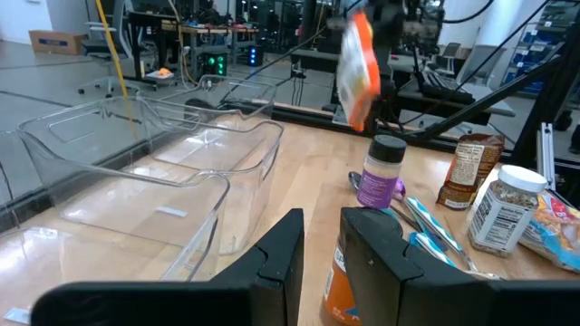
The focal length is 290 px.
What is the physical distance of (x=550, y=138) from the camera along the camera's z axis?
0.61 meters

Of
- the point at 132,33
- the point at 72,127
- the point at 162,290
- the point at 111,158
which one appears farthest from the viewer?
the point at 132,33

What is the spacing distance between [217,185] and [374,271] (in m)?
0.20

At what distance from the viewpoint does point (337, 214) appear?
0.41 m

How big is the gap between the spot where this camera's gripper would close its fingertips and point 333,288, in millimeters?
145

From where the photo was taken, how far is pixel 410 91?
101.9cm

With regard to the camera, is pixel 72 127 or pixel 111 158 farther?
pixel 111 158

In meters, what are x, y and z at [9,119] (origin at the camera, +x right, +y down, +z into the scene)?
(-2.525, -0.410, 2.594)

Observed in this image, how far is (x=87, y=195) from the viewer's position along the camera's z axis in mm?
349

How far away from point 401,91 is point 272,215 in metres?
0.81

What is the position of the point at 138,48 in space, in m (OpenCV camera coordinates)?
(-1.933, -1.474, 3.648)

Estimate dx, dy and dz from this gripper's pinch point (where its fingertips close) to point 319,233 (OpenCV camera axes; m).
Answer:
(0.023, 0.064, 0.253)

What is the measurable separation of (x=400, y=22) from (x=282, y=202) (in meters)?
0.32

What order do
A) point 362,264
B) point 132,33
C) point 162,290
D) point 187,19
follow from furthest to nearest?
point 187,19 > point 132,33 > point 362,264 > point 162,290

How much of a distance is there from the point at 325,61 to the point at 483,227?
874 millimetres

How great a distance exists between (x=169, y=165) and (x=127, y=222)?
155 mm

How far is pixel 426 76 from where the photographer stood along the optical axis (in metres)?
1.08

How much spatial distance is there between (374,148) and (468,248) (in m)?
0.18

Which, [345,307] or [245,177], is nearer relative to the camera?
[345,307]

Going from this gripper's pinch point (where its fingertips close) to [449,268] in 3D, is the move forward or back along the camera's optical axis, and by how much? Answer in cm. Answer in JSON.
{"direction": "back", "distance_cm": 4.8}

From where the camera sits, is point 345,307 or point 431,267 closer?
point 431,267

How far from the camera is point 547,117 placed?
24.53 inches

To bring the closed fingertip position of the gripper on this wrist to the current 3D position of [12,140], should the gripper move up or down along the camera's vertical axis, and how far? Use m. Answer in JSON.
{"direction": "up", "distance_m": 0.046}

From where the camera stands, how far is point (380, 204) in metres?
0.38

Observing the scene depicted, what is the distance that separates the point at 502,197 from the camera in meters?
0.34

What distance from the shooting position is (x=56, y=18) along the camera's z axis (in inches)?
198.15

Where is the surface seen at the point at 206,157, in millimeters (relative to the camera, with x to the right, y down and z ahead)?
(-140, -14, 477)
